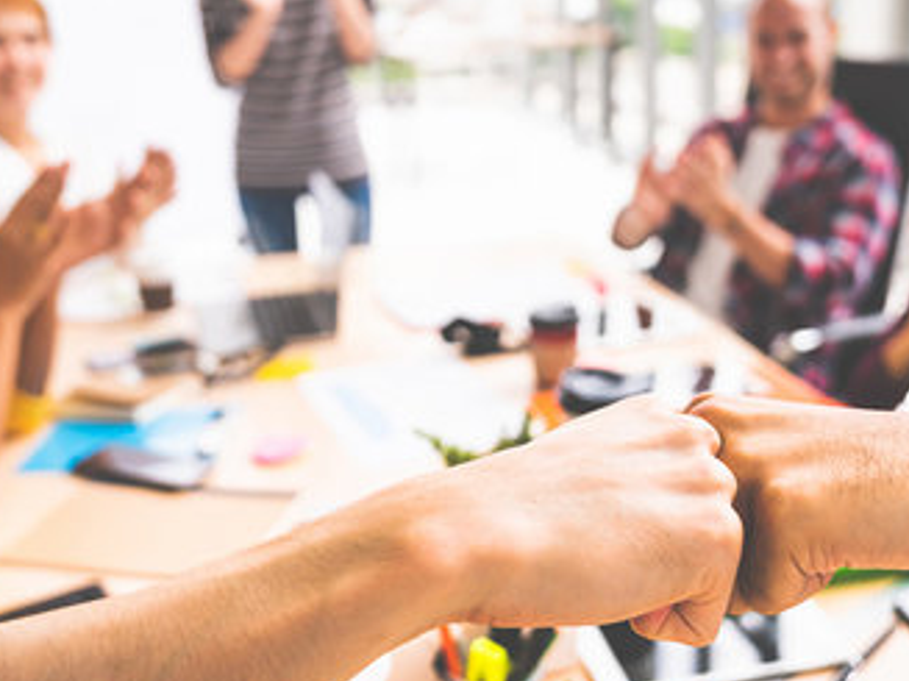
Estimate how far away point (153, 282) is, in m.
2.002
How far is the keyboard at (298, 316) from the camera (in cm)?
189.6
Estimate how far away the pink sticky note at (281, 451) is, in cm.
135.8
